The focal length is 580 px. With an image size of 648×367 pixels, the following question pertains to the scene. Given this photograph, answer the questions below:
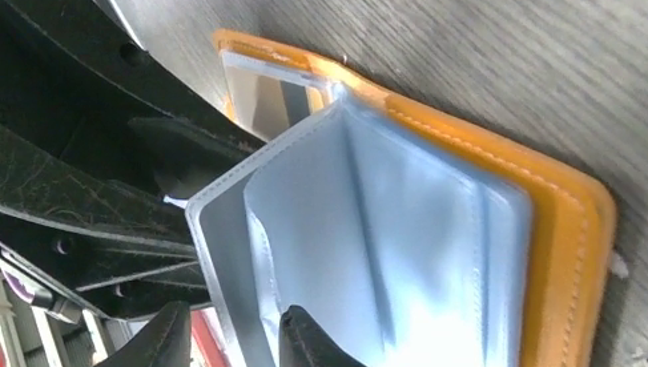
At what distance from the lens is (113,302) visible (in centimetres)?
18.7

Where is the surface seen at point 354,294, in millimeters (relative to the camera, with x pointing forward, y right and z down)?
(161, 8, 31)

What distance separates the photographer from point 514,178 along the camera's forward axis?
0.113m

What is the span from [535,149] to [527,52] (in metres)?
0.018

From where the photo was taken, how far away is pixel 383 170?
14.2 centimetres

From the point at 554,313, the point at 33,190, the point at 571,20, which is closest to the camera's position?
the point at 571,20

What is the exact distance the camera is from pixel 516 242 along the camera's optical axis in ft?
0.371

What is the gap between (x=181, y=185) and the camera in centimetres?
19.5

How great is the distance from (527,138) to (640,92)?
0.080ft

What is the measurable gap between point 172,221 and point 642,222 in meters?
0.109

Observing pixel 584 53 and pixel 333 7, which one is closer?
pixel 584 53

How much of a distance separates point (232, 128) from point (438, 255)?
74 millimetres

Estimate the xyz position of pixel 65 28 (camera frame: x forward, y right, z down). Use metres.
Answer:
(0.158, -0.073, -0.044)

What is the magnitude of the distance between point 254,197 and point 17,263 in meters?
0.087

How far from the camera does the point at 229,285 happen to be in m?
0.137

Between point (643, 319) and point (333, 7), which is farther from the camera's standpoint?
point (333, 7)

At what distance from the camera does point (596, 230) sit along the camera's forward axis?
100 millimetres

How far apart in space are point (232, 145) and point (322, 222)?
4.2cm

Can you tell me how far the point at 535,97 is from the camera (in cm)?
10.5

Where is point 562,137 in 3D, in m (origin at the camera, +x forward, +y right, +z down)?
(0.103, 0.039, -0.007)

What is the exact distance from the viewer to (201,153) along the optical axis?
17.5 centimetres

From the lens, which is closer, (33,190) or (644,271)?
(644,271)

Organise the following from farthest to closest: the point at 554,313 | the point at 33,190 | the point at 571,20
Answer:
the point at 33,190, the point at 554,313, the point at 571,20
